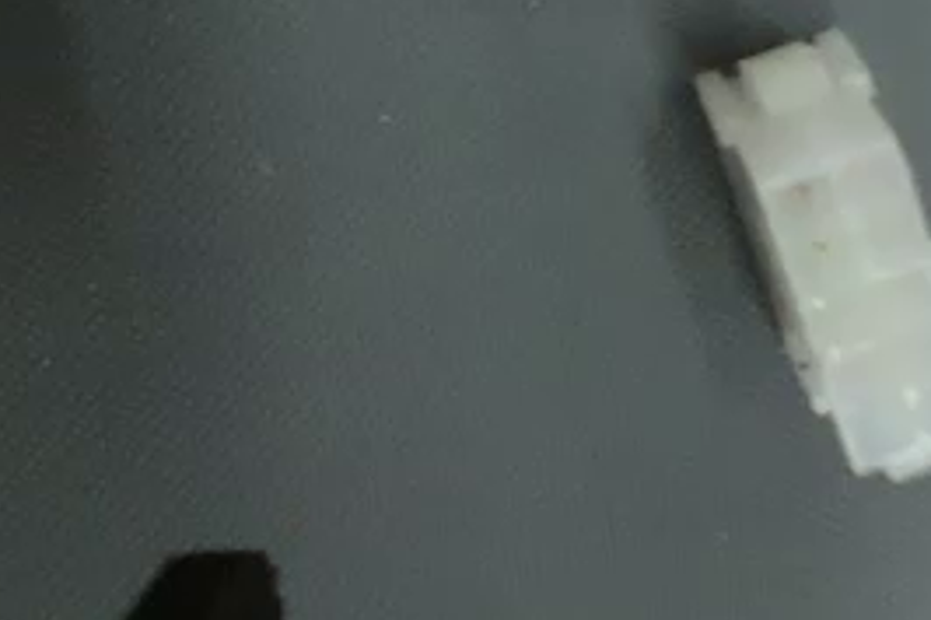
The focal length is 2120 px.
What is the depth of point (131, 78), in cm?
15.2
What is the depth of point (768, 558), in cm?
16.8
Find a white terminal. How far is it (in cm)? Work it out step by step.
Location: (841, 260)
Edges: (778, 45), (929, 471)
Size in the image = sqrt((929 - 778)^2 + (471 - 45)^2) = 452 px
Physical size ≈ 3.0 cm
Depth = focal length * physical size / size in the image = 2120 * 3.0 / 452 = 14.1 cm
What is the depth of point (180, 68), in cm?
15.2
